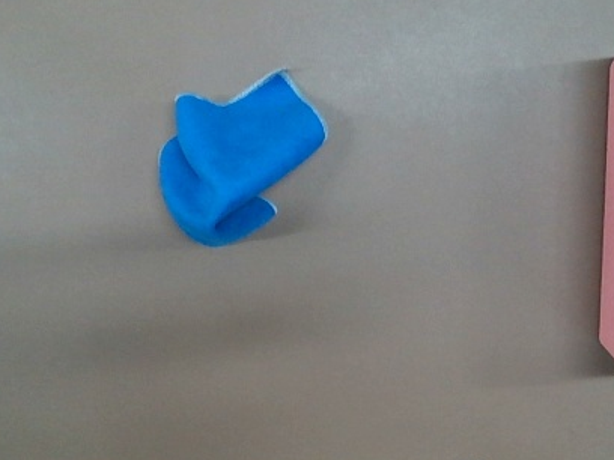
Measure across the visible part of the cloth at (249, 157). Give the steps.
True span ≈ 16.8 cm
Opposite edges: (160, 180), (325, 139)
Apparent span = √((325 − 160)² + (180 − 139)²) = 170 px
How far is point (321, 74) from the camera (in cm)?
57.6
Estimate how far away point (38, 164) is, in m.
0.60
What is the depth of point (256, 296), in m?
0.63
